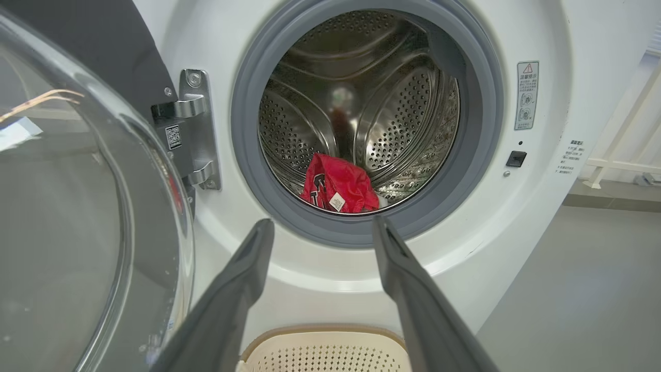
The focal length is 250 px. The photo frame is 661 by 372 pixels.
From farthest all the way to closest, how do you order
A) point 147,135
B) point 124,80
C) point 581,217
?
point 581,217, point 124,80, point 147,135

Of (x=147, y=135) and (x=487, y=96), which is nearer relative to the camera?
(x=147, y=135)

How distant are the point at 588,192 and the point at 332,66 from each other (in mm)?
1452

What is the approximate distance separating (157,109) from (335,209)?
1.019ft

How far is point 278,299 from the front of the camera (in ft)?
1.29

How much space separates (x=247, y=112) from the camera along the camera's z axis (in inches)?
10.79

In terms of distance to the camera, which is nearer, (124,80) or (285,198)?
(124,80)

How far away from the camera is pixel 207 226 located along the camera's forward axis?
0.33m

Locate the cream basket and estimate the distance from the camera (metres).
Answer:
(319, 351), 0.433 metres

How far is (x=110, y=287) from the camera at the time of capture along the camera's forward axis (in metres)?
0.18

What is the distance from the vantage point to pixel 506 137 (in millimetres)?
313

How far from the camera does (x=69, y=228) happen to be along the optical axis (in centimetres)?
14.5

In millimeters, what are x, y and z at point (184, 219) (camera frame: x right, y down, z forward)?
(-83, 23, 144)

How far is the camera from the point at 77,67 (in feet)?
0.30

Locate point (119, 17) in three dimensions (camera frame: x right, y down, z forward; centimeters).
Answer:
(-13.6, -10.6, 15.7)

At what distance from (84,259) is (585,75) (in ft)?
1.60

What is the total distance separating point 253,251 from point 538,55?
353 mm

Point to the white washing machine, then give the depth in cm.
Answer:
(517,216), 35.0 cm

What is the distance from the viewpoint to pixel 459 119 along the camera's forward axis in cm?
34.7
